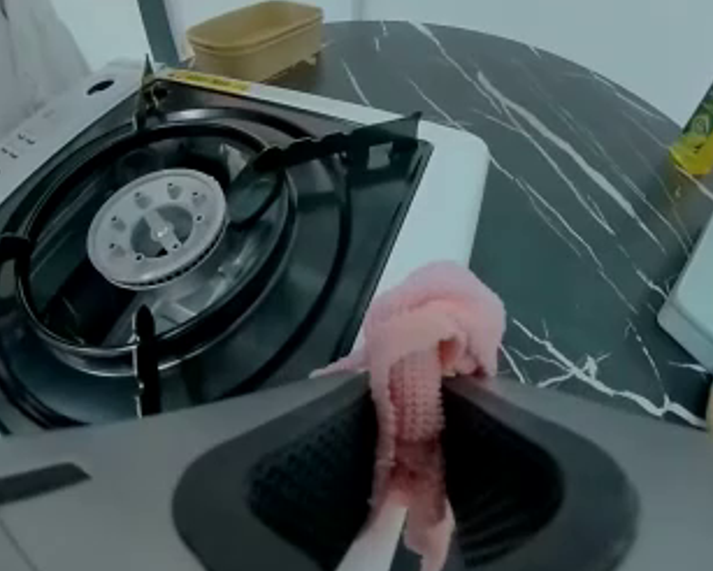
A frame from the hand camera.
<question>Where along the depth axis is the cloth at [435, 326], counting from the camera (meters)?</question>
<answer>Somewhere near 0.099 meters.</answer>
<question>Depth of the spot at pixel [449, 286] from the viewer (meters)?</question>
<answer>Depth: 0.104 meters.</answer>
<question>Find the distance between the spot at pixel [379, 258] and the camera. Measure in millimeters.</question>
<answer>Estimated at 147 millimeters.</answer>
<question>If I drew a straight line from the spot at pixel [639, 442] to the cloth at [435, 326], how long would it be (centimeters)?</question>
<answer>Roughly 5.8 centimeters.</answer>
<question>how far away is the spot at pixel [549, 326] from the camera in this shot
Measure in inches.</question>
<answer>Roughly 8.5 inches from the viewpoint.</answer>
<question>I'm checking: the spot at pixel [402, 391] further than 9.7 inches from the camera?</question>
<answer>nope</answer>
